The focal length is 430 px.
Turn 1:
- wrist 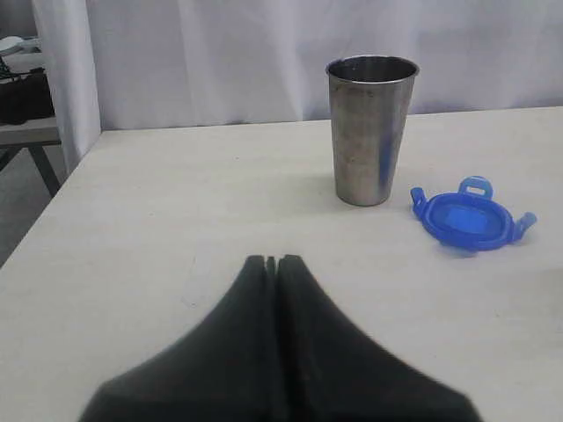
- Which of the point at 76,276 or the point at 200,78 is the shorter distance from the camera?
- The point at 76,276.
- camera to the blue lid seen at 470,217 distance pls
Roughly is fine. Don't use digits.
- Forty-four centimetres.
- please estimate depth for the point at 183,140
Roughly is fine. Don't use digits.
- Sixty-four centimetres.
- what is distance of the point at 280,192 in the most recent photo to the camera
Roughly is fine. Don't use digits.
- Fifty-one centimetres.
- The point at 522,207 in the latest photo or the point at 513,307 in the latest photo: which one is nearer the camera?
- The point at 513,307 in the latest photo.
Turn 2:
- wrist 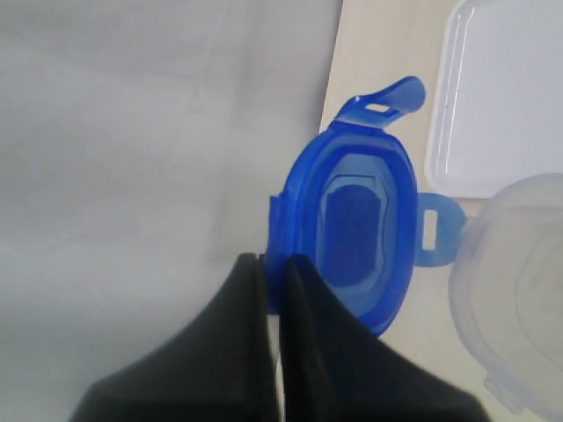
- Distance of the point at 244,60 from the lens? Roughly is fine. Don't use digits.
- Fifty-four centimetres.
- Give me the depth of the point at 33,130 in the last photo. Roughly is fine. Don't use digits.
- Forty-four centimetres.
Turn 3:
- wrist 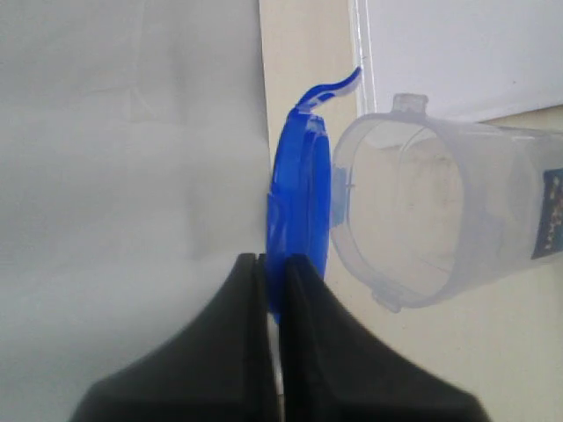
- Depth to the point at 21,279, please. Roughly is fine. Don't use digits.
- Forty-six centimetres.
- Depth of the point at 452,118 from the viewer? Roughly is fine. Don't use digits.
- Thirty-three centimetres.
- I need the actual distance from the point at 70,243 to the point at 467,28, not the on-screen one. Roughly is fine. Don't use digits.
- Forty-four centimetres.
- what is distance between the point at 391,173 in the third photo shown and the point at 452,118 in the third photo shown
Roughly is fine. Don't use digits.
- Eight centimetres.
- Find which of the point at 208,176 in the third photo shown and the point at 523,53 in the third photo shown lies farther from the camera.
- The point at 208,176 in the third photo shown.
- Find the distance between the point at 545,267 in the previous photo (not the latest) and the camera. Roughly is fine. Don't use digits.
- Thirty-one centimetres.
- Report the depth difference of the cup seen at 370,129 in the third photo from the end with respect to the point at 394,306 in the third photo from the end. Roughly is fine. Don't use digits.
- Seven centimetres.
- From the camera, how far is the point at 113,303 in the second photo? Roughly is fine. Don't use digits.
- Forty-eight centimetres.
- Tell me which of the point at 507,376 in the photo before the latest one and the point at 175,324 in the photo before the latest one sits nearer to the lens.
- The point at 507,376 in the photo before the latest one.
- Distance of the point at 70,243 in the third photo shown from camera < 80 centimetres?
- Yep.
